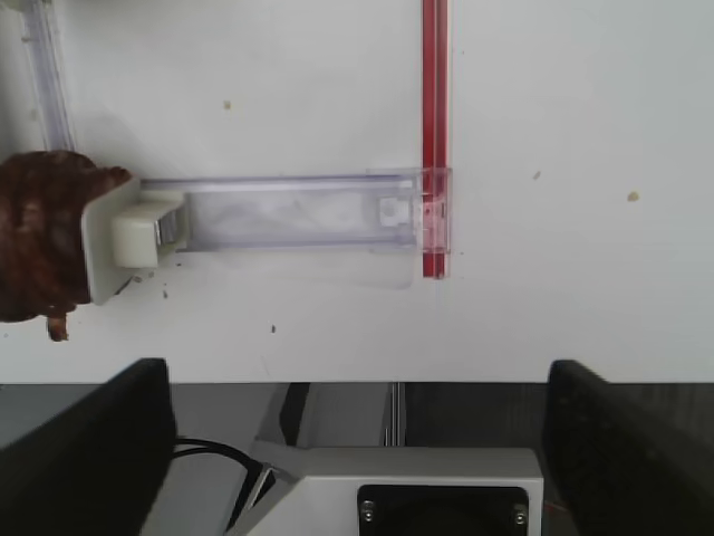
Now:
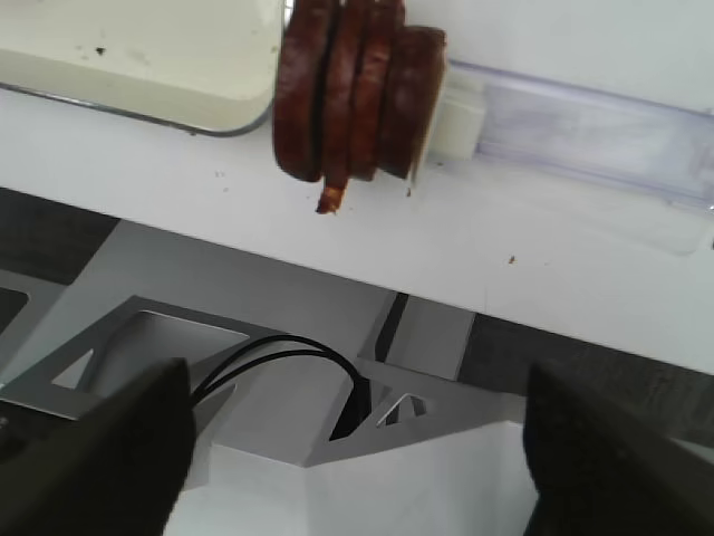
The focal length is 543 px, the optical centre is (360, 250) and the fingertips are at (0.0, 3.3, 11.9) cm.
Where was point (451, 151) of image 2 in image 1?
[137, 263]
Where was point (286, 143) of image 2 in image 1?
out of view
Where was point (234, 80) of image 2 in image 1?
out of view
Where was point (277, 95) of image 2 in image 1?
out of view
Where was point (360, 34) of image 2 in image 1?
[12, 195]
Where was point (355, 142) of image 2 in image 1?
[38, 280]
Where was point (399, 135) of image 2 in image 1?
[67, 266]
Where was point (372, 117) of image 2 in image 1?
[39, 258]
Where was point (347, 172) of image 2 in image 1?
[52, 304]
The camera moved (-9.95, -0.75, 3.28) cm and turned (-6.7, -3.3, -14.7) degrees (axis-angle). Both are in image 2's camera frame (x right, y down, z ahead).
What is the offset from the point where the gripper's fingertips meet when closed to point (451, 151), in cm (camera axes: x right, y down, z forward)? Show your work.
In image 1: (137, 263)
Lens distortion: small
Without the rotation = (137, 263) rotated by (6.7, 3.3, 14.7) degrees = (182, 148)
Parallax in x = 182 - 451 = -269 px
Pixels from centre = 182 - 360 = -178 px
Depth = (focal length * move right - pixels from centre * move ahead) / parallax = (543 * (-9.95) - (-178) * 3.28) / (-269) = (-5402.85 - (-583.84)) / (-269) = -4819.01 / (-269) = 17.9 cm
Right of the camera = (x - centre x) * depth / focal length = (451 - 360) * 17.9 / 543 = 3.0 cm
Down from the camera = (y - centre y) * depth / focal length = (151 - 250) * 17.9 / 543 = -3.3 cm
From the fingertips = (right, down, depth) - fingertips = (3.0, -3.3, 17.9) - (0.0, 3.3, 11.9) = (3.0, -6.6, 6.0) cm
Would the fingertips close on that exact spot? no
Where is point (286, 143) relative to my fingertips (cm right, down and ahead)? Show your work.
In image 1: out of view, so can't triangulate
Estimated depth: about 16.3 cm
Right of the camera = (x - centre x) * depth / focal length = (286 - 360) * 16.3 / 543 = -2.2 cm
Down from the camera = (y - centre y) * depth / focal length = (143 - 250) * 16.3 / 543 = -3.2 cm
From the fingertips = (right, down, depth) - fingertips = (-2.2, -3.2, 16.3) - (0.0, 3.3, 11.9) = (-2.2, -6.5, 4.4) cm
Would the fingertips close on that exact spot? no
